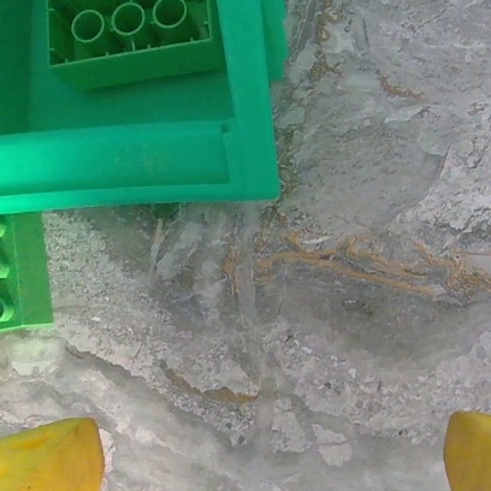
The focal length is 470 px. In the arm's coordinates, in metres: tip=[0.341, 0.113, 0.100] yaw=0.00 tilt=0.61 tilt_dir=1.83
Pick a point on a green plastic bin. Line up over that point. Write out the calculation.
Green plastic bin: at (123, 164)
Where the gripper would land: (312, 386)
Gap right in the picture ≈ -0.055 m
Gap up in the picture ≈ 0.075 m
Picture right, in the arm's axes = (cos(yaw), sin(yaw)) = (cos(0.00), sin(0.00)) = (1.000, 0.000)
Picture up, in the arm's axes = (-sin(yaw), cos(yaw)) = (0.000, 1.000)
Move = gap right × picture right + gap up × picture up = -0.055 × (1.000, 0.000) + 0.075 × (0.000, 1.000) = (-0.055, 0.075) m
New position = tip + move = (0.341, 0.113) + (-0.055, 0.075) = (0.286, 0.188) m
Length of the move = √((-0.055)² + 0.075²) = 0.093 m
Already lined up (within 0.02 m)? 0.093 ≥ 0.02, so no
